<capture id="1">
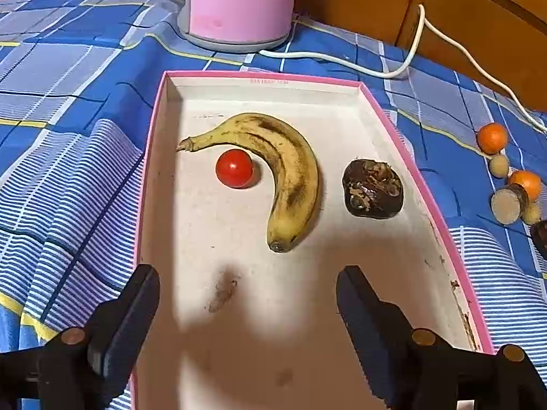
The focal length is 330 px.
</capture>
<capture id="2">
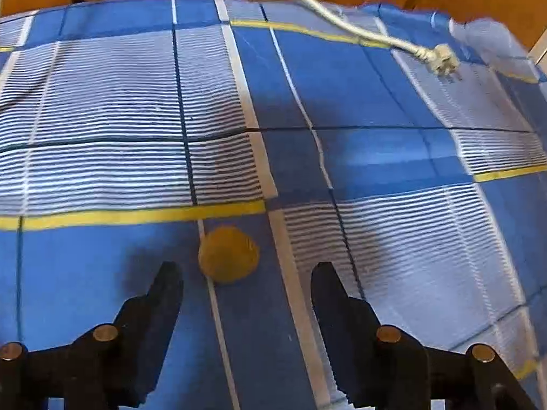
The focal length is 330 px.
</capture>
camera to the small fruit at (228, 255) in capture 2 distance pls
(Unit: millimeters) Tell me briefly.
Approximately 140 millimetres.

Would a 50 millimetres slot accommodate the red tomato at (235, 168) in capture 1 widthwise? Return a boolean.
True

